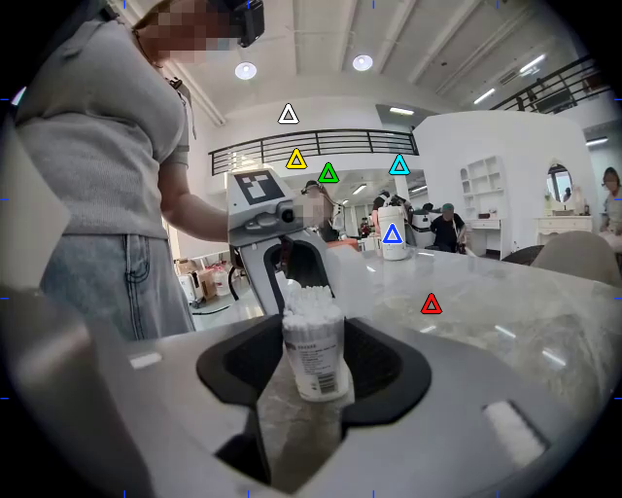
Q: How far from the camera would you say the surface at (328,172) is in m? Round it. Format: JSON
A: {"estimate_m": 3.5}
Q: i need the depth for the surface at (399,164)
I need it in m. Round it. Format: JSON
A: {"estimate_m": 3.5}
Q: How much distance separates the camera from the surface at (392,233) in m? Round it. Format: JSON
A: {"estimate_m": 0.4}
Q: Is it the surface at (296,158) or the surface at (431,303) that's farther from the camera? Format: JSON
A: {"estimate": "surface at (296,158)"}
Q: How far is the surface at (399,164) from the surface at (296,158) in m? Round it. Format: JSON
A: {"estimate_m": 2.8}
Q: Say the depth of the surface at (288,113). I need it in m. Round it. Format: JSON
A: {"estimate_m": 3.4}
